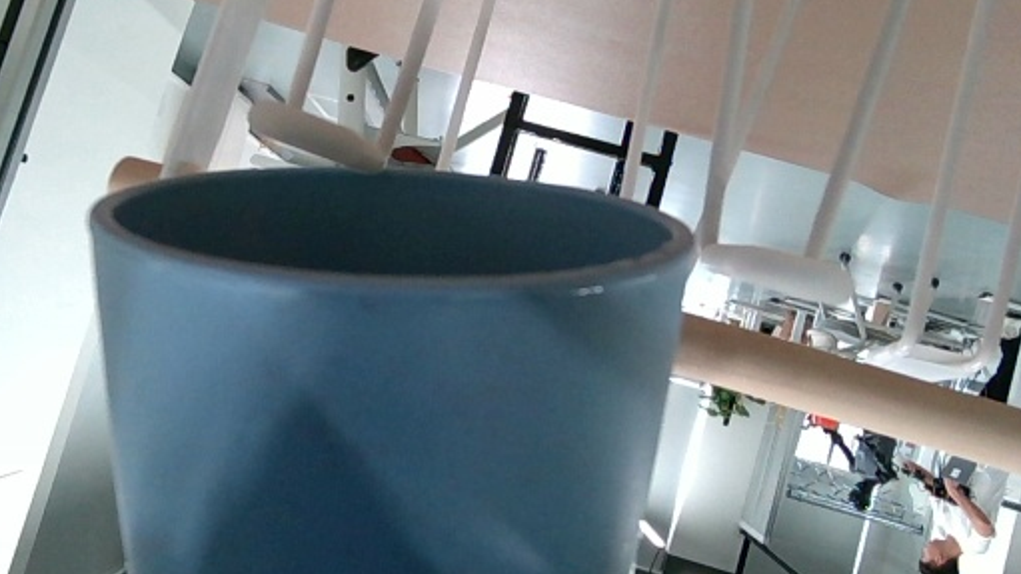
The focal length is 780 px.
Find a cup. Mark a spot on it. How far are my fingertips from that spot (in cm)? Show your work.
Where the fingertips would meet: at (399, 543), depth ≈ 16.4 cm
Cup: at (382, 423), depth ≈ 7.7 cm
Forward = object depth - fingertip depth = 7.7 - 16.4 = -8.7 cm
Right of the fingertips ≈ 0.4 cm
Down from the fingertips ≈ -4.5 cm
Total distance = √(forward² + right² + down²) = √((-8.7)² + 0.4² + (-4.5)²) = 9.8 cm
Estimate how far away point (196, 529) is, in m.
0.086
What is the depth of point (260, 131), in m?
0.152
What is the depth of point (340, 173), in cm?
13.7
